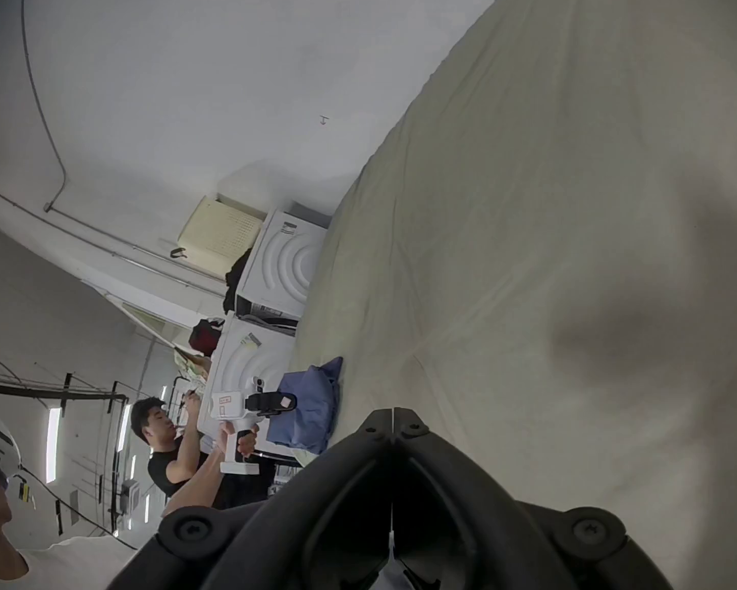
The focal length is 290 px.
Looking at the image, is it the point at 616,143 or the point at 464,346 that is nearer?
the point at 616,143

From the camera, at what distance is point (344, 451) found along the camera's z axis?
0.264 feet

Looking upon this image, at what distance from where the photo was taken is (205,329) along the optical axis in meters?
1.214

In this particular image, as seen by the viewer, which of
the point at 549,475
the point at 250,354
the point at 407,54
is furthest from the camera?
the point at 250,354

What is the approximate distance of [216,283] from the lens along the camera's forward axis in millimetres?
2122

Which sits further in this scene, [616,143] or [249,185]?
[249,185]

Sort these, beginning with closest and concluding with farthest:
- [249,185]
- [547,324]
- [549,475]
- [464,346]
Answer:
[549,475] < [547,324] < [464,346] < [249,185]

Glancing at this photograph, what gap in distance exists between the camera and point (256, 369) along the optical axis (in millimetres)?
1240

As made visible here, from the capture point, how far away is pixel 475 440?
0.198m

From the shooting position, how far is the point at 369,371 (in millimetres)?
422

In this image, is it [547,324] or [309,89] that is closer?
[547,324]

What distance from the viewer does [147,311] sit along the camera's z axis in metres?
2.343

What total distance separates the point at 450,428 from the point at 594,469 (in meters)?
0.134

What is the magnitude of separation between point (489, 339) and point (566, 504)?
0.462ft

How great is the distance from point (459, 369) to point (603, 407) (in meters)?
0.137

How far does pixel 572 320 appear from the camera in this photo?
0.511 feet

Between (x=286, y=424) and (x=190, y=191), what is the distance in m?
1.852

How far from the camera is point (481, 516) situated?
0.159 feet

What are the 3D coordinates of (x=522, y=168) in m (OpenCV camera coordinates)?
(0.150, -0.125, 0.240)

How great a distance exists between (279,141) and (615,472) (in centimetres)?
156.8

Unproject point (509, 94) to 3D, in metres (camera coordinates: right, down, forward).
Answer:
(0.181, -0.267, 0.292)

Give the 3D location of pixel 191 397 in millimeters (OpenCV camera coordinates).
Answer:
(-808, 461, 1109)

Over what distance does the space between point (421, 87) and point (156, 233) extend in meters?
2.286
